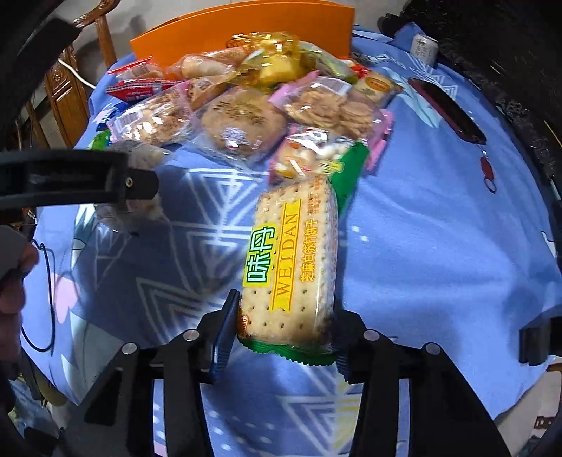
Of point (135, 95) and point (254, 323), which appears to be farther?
point (135, 95)

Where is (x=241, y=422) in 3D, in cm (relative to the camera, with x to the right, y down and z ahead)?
(-2.4, 10.9, 9.3)

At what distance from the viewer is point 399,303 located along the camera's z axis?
4.70 inches

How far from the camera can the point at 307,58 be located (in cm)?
16.5

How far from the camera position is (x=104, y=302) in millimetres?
125

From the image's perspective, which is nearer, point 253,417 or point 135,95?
point 253,417

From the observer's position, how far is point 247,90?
0.173 metres

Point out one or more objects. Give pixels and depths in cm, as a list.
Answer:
- round flat cake (242, 119): 15.7 cm
- WEIDAN cracker pack (291, 260): 10.2 cm

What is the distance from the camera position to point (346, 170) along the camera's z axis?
141 millimetres

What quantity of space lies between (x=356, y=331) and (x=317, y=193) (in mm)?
70

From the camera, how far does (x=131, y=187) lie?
0.105 metres

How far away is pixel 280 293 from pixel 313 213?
0.041 metres

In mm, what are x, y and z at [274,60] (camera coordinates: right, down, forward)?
(-7, -165, 150)

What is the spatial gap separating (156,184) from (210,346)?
0.357 ft

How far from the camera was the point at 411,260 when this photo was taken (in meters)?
0.129

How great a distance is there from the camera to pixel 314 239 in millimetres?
100

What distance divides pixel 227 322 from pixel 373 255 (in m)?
0.099

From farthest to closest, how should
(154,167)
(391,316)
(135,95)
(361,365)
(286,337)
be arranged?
(135,95) → (154,167) → (391,316) → (286,337) → (361,365)
